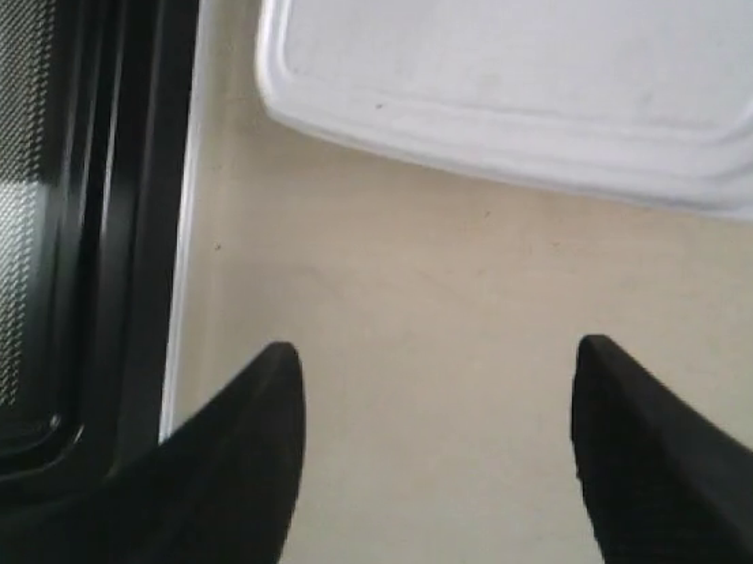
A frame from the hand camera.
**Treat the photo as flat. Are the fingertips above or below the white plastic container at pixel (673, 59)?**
below

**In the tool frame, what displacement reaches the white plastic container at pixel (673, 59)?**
5.1 cm to the right / 5.2 cm up / 4.1 cm forward

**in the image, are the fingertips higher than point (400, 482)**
yep

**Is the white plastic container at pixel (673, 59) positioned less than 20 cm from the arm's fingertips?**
yep

